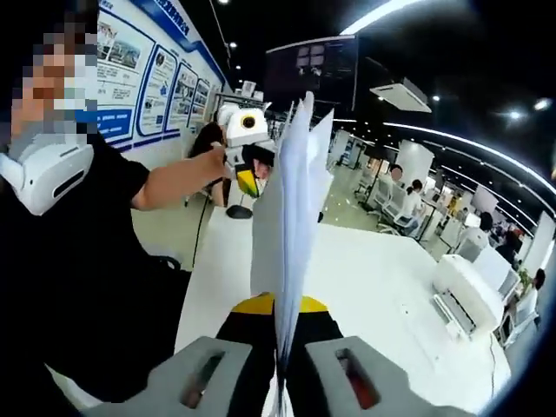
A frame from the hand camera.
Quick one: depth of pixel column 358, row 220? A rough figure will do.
131 inches
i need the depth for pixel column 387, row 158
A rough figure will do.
159 inches
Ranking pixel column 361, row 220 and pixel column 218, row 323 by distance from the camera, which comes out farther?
Pixel column 361, row 220
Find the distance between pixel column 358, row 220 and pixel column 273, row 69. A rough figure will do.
123 inches
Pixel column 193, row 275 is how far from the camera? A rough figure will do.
14 inches
